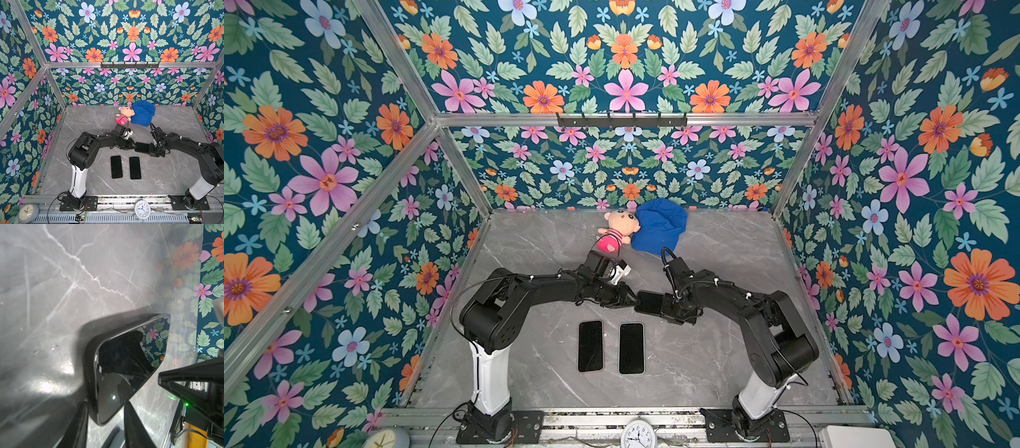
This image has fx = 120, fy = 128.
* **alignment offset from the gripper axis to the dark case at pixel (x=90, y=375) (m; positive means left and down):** 0.012, -0.023
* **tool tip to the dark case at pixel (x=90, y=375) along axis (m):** 0.009
